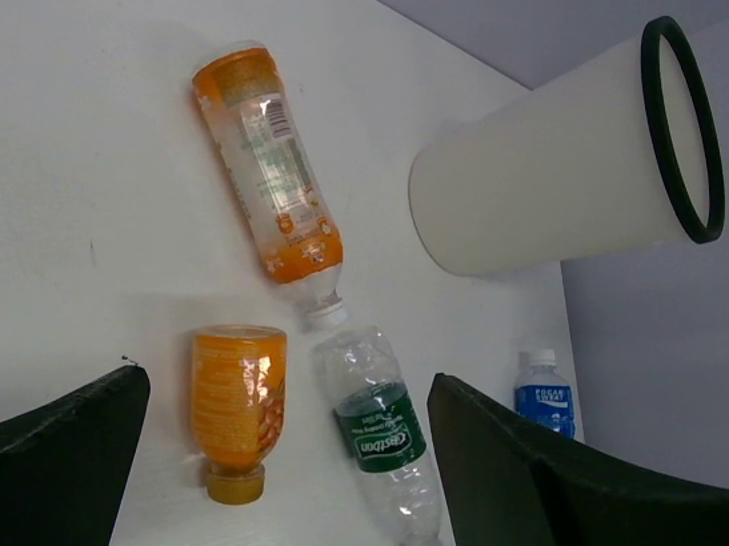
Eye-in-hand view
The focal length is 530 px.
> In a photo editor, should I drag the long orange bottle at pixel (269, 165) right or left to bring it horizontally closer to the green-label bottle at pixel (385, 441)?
right
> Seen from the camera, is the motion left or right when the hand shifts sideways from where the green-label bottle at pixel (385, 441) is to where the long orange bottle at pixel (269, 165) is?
left
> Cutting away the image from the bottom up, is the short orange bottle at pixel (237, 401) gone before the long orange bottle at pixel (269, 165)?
yes
